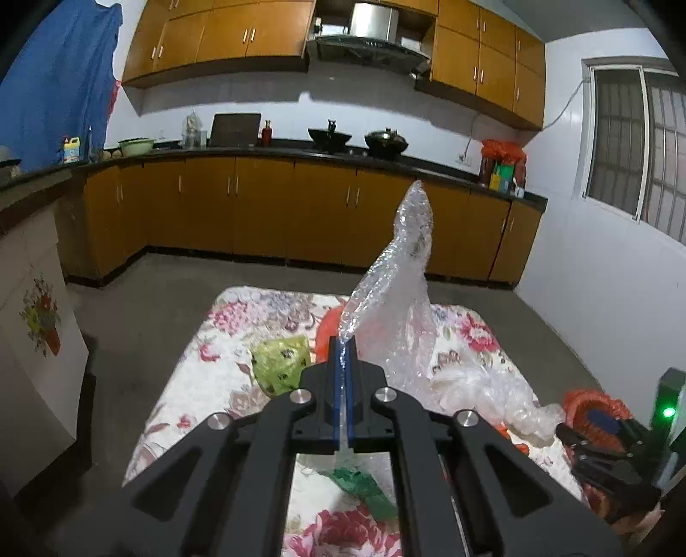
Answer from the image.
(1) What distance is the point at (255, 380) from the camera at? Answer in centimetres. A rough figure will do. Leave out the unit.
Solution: 32
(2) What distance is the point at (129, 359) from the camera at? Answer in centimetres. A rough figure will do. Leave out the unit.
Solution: 81
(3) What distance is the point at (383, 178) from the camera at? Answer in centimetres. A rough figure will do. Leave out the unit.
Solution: 153
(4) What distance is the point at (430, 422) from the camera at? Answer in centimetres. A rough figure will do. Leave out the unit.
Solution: 7
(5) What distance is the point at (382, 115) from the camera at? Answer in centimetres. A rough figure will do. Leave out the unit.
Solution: 182
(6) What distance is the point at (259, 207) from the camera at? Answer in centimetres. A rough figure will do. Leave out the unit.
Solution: 157
